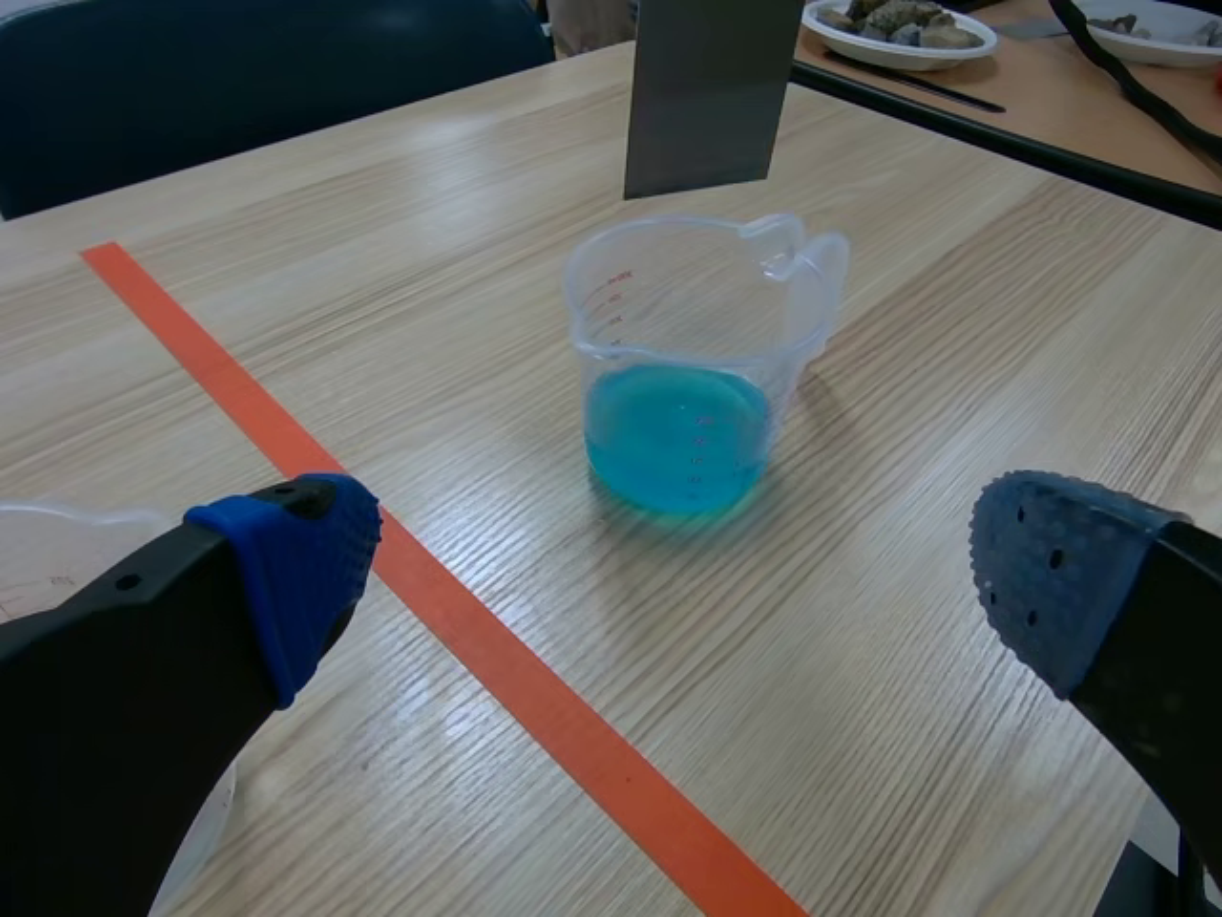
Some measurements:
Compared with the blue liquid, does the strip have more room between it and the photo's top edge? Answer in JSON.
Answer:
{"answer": "yes"}
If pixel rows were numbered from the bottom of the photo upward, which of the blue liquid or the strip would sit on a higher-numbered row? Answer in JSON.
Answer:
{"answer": "the blue liquid"}
